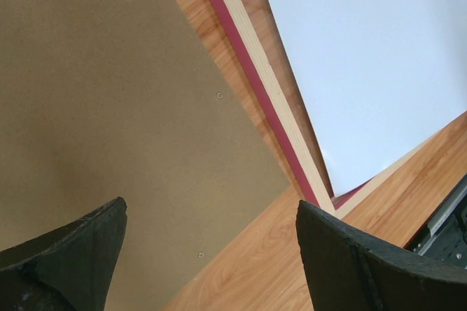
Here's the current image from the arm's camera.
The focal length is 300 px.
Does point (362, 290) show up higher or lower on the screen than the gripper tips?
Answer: Point (362, 290) is lower in the image.
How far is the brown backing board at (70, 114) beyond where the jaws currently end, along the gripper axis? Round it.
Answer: 3 in more.
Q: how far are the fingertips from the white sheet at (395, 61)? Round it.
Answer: 12 in.
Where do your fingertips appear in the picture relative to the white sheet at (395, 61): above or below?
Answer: The fingertips appear below the white sheet at (395, 61) in the picture.
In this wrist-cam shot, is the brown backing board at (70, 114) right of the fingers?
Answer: No.
